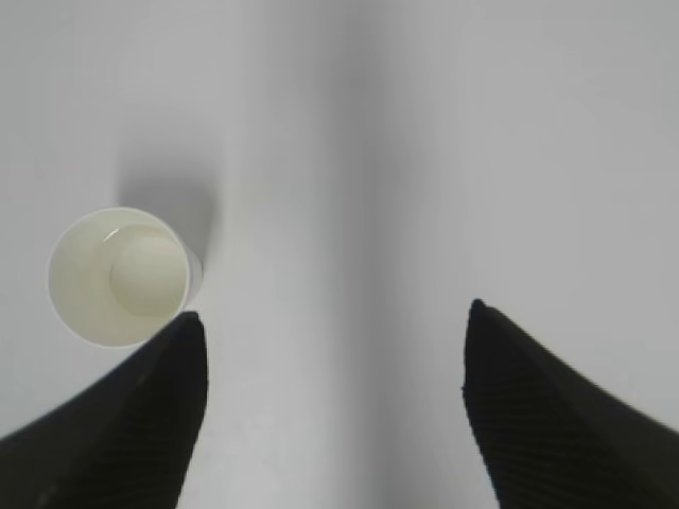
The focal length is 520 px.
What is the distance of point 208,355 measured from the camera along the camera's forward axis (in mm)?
362

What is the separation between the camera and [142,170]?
1.204 ft

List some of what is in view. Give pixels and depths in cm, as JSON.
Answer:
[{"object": "cup", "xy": [120, 276], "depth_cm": 35.0}]

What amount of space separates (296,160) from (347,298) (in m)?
0.106

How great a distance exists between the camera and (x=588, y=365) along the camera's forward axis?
0.385 metres

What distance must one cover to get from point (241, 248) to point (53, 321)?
0.134m

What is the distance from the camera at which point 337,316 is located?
0.372 meters

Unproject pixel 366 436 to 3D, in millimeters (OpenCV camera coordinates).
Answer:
(17, 142, 368)

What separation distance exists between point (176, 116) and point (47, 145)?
0.089 meters

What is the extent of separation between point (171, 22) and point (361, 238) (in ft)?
0.677

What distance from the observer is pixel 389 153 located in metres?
0.384

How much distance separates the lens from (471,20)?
39.8 cm

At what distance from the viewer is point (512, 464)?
9.7 centimetres

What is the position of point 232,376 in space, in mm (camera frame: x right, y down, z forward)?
(-76, 99, 363)

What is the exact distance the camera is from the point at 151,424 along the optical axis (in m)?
0.086
